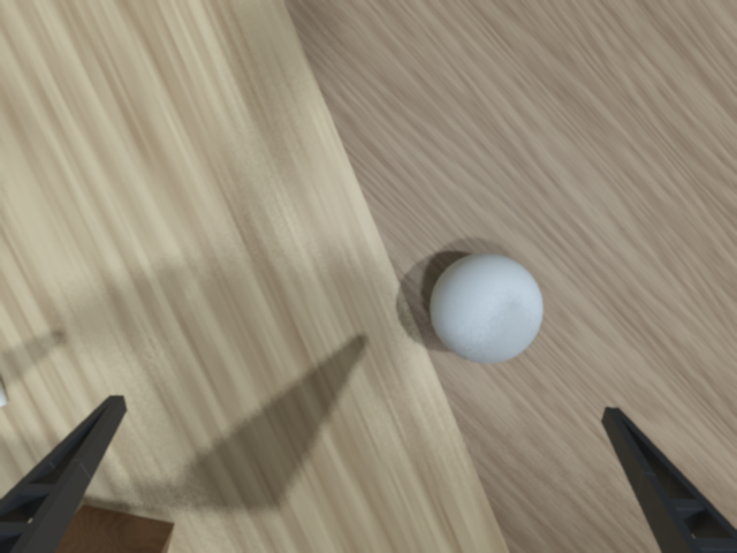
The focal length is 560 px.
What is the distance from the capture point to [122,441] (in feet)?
0.758

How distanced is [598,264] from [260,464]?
0.554ft

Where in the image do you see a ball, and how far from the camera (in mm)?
[486, 308], 195 mm

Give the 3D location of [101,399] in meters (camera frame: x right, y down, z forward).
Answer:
(-0.109, 0.050, 0.228)

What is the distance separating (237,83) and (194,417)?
0.451 ft

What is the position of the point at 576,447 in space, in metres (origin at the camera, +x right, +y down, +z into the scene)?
(0.093, 0.077, 0.249)

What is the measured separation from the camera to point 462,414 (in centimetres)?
24.3

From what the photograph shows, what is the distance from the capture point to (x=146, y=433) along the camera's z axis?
0.232 metres

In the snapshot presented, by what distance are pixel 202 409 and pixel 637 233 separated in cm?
20.0

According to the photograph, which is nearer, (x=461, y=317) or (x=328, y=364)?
(x=461, y=317)

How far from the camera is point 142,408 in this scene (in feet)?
0.755

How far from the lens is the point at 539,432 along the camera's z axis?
247mm

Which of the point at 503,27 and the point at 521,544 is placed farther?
the point at 521,544

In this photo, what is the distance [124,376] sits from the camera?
22.8cm

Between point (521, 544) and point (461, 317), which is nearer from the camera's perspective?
point (461, 317)

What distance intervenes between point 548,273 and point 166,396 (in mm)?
169

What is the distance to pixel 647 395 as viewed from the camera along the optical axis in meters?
0.250

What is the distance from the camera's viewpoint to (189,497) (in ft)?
0.775
